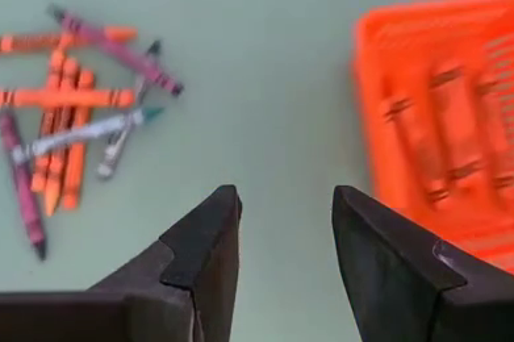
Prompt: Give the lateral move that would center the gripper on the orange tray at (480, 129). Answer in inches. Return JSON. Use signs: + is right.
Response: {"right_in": 5.4}

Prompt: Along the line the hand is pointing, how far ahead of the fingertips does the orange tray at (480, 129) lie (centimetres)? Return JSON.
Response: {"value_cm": 15.5}

